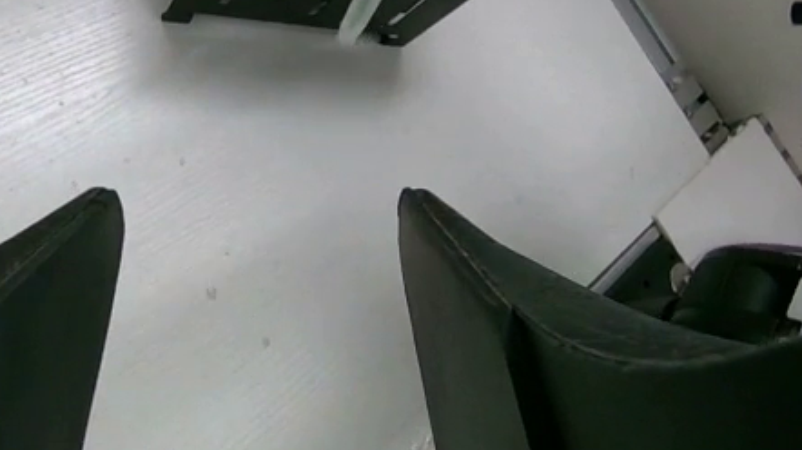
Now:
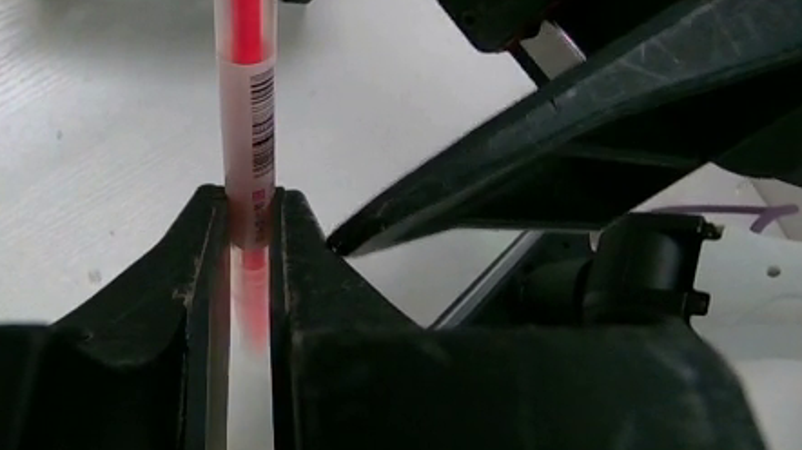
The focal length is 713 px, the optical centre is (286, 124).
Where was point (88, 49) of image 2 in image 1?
[207, 84]
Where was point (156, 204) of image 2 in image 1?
[267, 228]
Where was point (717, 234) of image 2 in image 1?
out of view
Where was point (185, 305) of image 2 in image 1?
on the gripper
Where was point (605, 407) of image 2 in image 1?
on the gripper
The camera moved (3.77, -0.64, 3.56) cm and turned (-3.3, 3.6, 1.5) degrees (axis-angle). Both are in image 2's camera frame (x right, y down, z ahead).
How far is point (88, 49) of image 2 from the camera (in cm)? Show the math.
Match in image 1: (207, 84)
Lens distortion: small
Corrected for the turn = (207, 84) rotated by (3.3, -3.6, -1.5) degrees = (159, 45)
Shift in x = 159 - 88 = 71 px
Pixels from centre = 159 - 286 = -127 px
Depth = (focal length · move right - pixels from centre · move ahead) / shift = (713 · 3.77 - (-127) · 3.56) / 71 = (2688.01 - (-452.12)) / 71 = 3140.13 / 71 = 44.2 cm
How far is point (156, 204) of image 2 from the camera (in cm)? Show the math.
Match in image 1: (267, 228)
Lens distortion: small
Corrected for the turn = (267, 228) rotated by (3.3, -3.6, -1.5) degrees = (224, 188)
Shift in x = 224 - 156 = 68 px
Pixels from centre = 224 - 286 = -62 px
Depth = (focal length · move right - pixels from centre · move ahead) / shift = (713 · 3.77 - (-62) · 3.56) / 68 = (2688.01 - (-220.72)) / 68 = 2908.73 / 68 = 42.8 cm
